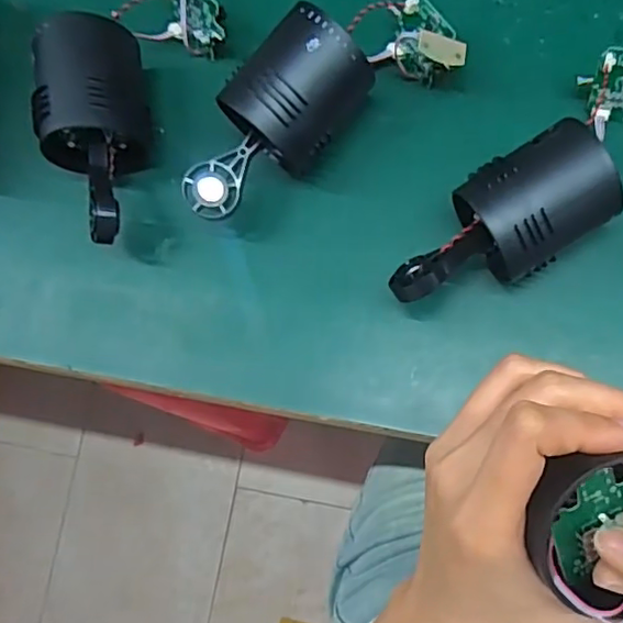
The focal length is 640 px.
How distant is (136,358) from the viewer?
38.0 centimetres

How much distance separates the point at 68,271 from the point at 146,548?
2.859 ft

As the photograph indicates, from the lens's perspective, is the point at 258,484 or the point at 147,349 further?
the point at 258,484

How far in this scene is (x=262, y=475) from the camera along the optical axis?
3.637 feet

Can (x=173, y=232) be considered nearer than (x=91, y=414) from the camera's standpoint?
Yes

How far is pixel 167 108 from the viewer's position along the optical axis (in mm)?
408

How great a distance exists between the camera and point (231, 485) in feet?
3.71

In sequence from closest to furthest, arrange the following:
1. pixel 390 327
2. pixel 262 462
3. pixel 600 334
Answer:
pixel 600 334
pixel 390 327
pixel 262 462

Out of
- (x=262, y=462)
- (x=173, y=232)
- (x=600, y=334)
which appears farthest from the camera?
(x=262, y=462)

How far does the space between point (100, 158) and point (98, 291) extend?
0.07 meters

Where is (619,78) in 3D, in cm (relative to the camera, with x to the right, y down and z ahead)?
(16.1, -12.1, 32.9)

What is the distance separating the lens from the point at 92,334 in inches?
15.38

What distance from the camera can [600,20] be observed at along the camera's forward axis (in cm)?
36.0

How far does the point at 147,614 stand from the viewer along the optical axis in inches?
43.76

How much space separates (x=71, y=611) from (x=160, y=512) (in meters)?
0.23

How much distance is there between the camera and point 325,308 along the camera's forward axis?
0.36 m

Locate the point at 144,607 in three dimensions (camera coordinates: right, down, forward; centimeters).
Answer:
(-28.7, 51.5, 111.6)

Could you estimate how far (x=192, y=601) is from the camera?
1.10 m

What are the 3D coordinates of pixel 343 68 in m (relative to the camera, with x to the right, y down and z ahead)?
(0.018, -0.120, 0.336)

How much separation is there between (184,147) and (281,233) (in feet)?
0.27

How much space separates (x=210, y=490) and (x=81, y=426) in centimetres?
26.9

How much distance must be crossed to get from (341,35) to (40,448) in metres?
1.09

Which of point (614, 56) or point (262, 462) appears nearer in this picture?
point (614, 56)
